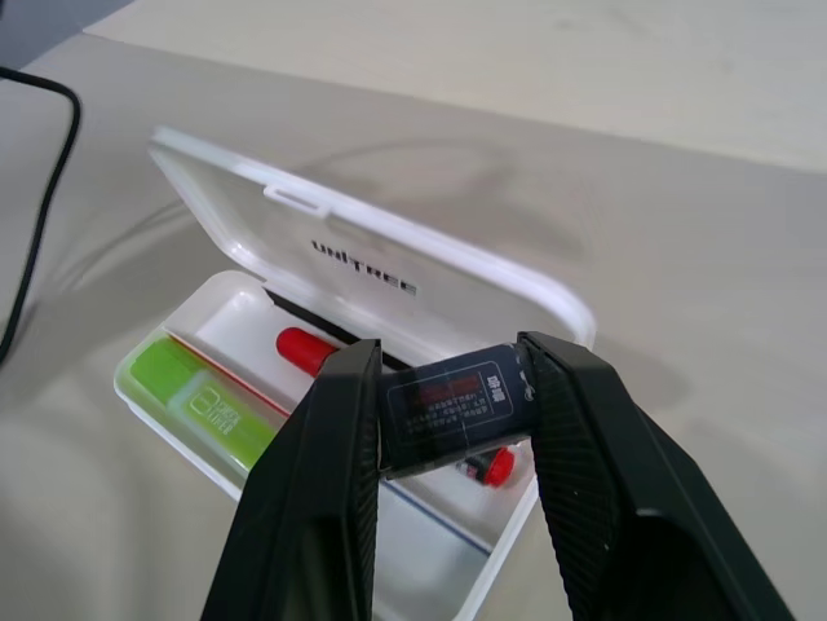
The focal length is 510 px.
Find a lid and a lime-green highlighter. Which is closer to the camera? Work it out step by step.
Lid: pixel (394, 281), depth ~ 18.7 cm
Lime-green highlighter: pixel (173, 375), depth ~ 23.5 cm
Compare the depths: 18.7 < 23.5
Closer: lid
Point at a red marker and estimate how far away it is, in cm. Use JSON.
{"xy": [300, 348], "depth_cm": 23.8}
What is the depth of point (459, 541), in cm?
19.1
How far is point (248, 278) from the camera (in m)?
0.273
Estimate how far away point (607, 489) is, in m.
0.061
